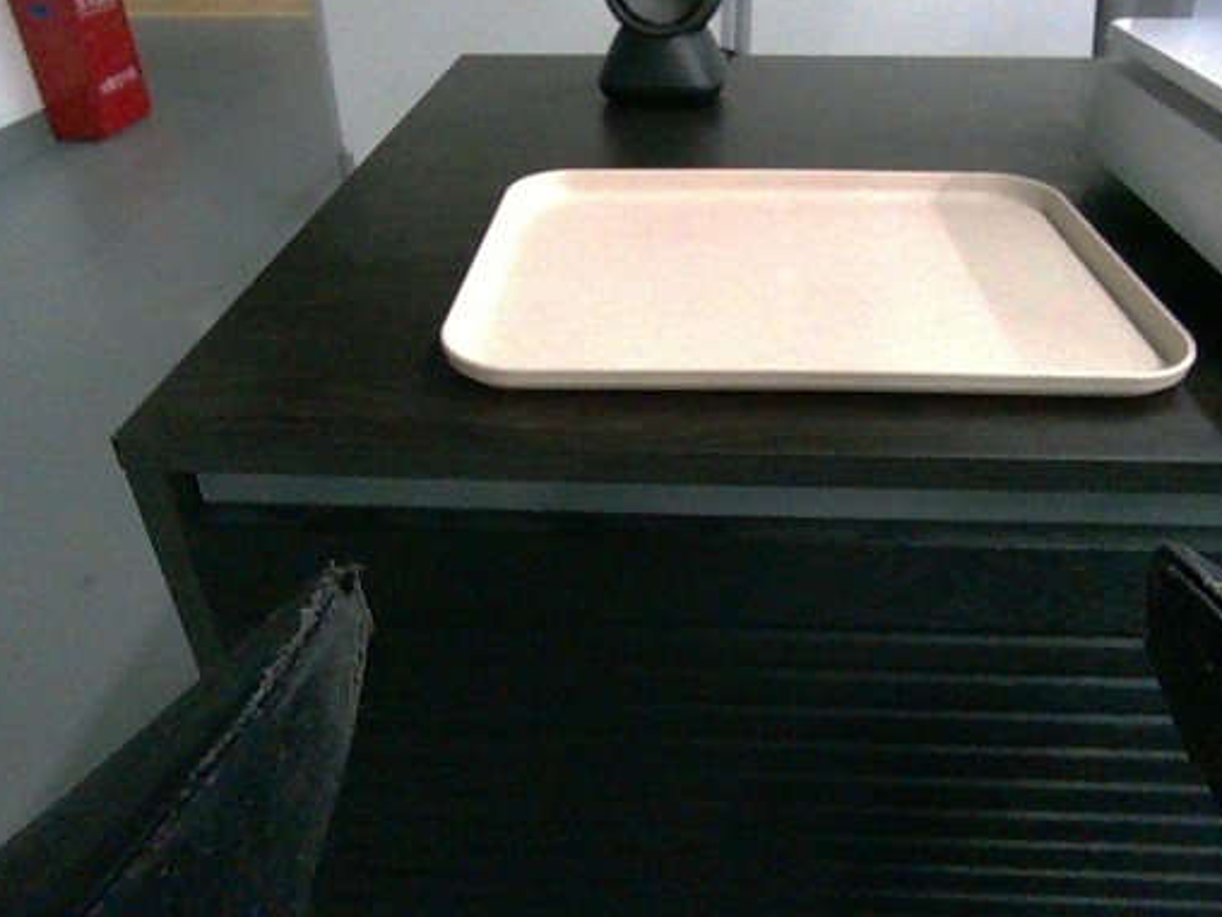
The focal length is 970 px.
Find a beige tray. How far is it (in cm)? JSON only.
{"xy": [826, 280], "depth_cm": 47.0}
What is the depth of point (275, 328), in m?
0.436
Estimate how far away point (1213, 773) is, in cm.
9.0
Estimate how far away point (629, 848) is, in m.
0.456
